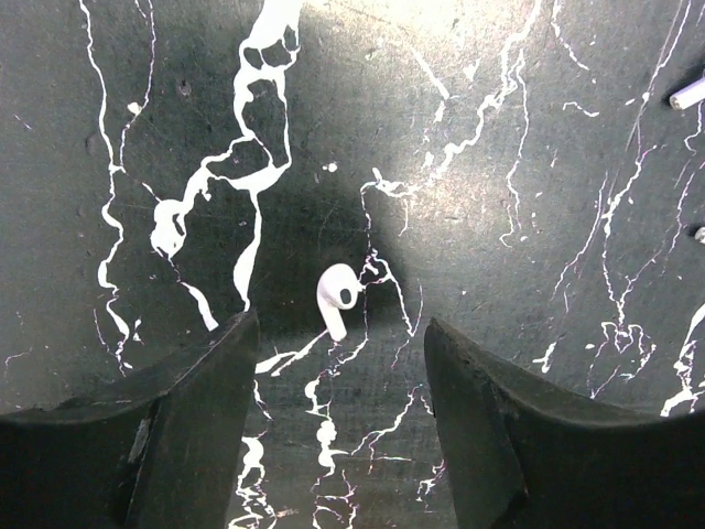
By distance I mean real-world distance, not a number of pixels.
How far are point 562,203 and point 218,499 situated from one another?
5.67 inches

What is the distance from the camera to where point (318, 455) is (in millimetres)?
197

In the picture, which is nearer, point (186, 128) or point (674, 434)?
point (674, 434)

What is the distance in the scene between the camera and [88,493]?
57mm

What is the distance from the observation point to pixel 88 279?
0.487ft

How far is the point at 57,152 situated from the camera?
0.130 metres

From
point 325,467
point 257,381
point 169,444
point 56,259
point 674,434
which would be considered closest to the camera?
point 674,434

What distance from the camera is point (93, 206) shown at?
138 mm

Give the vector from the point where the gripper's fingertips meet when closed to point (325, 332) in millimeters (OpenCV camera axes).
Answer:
(-6, 6, 19)

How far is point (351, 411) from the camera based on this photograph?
0.188m

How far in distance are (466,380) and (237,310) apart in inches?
3.68

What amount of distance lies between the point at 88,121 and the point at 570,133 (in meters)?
0.153

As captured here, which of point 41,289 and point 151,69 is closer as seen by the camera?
point 151,69

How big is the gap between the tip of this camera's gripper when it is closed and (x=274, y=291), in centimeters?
2.7

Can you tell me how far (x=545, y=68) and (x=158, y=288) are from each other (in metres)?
0.148

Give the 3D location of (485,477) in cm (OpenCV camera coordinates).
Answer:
(2.7, 4.0, 8.2)

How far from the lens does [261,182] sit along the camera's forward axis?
0.140 meters

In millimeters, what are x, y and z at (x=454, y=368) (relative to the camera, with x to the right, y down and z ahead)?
(27, 24, 104)

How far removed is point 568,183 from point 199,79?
4.99 inches

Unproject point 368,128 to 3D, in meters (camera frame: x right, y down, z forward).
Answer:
(0.008, -0.044, 0.136)

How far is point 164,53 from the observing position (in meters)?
0.121

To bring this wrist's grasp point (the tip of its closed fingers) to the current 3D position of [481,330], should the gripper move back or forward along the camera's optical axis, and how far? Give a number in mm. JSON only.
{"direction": "forward", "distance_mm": 26}

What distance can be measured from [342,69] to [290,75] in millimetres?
15

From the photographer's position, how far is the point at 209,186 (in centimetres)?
13.9

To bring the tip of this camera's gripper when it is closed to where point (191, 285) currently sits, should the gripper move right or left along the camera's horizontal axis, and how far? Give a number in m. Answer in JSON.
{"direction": "left", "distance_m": 0.053}

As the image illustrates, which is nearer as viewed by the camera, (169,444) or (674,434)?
(674,434)

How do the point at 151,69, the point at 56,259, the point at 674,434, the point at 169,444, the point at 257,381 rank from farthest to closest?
the point at 257,381 > the point at 56,259 > the point at 151,69 > the point at 169,444 > the point at 674,434
